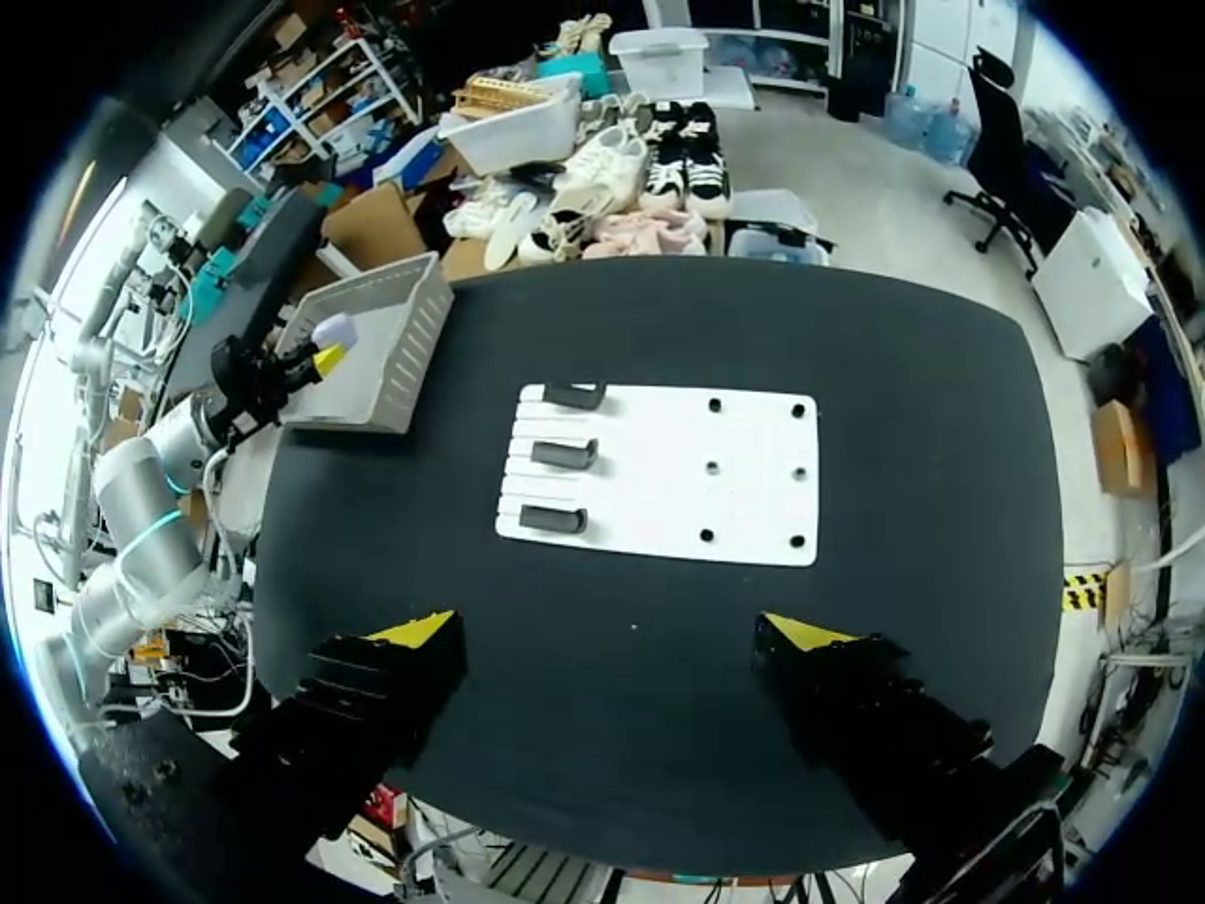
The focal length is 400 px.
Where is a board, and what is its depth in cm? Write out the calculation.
Position in the image: (659, 471)
Edges: (655, 555), (667, 386)
Apparent size = sqrt((667 - 655)^2 + (555 - 386)^2) = 169 px
Real size ≈ 16.0 cm
Depth = focal length * real size / apparent size = 400 * 16.0 / 169 = 37.9 cm
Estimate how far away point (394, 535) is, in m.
0.41
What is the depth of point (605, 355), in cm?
41.1
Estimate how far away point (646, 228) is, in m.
0.65
